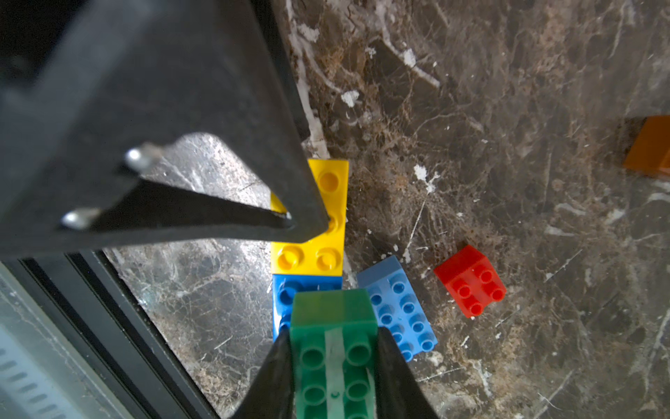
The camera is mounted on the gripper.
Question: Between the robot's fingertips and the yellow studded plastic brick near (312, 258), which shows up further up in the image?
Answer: The yellow studded plastic brick near (312, 258).

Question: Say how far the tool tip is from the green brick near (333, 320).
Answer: 1.6 cm.

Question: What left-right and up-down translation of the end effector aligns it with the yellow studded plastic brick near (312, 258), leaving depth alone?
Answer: Left: 1.0 cm and up: 2.5 cm.

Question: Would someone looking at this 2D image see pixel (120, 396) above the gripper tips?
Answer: No.

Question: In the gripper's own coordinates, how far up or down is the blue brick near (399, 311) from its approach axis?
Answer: Down: 4.1 cm.

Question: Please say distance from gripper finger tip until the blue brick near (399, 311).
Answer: 7.8 cm.

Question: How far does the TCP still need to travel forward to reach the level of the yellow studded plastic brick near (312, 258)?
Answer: 1.9 cm.

